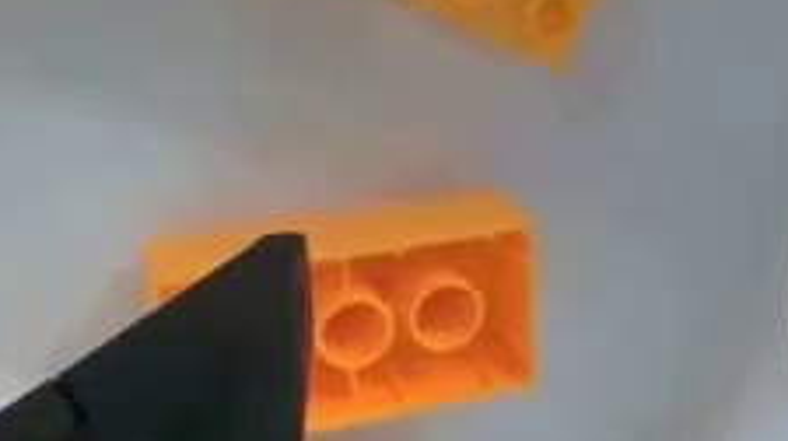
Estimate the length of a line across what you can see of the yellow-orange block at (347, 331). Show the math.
Physical span ≈ 3.5 cm
Opposite edges: (333, 215), (359, 420)
Span in the image = sqrt((359 - 333)^2 + (420 - 215)^2) = 207 px
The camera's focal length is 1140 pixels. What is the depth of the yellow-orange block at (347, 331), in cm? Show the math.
Depth = focal length * physical span / span in the image = 1140 * 3.5 / 207 = 19.3 cm
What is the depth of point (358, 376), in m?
0.19
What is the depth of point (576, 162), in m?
0.22
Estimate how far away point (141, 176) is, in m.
0.20
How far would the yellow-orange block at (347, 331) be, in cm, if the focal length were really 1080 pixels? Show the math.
Depth = focal length * physical span / span in the image = 1080 * 3.5 / 207 = 18.3 cm
